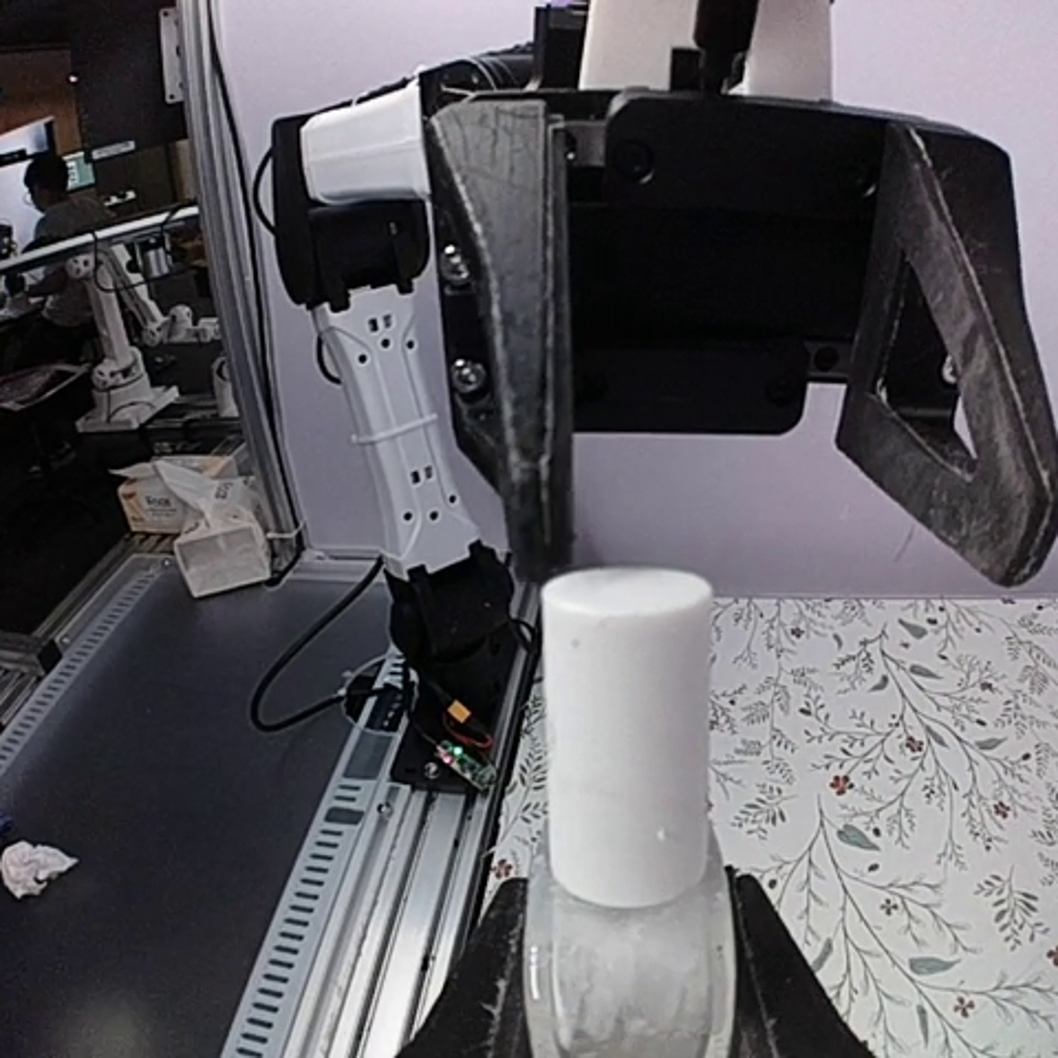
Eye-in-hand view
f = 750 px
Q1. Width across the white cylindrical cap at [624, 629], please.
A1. 0.5 inches

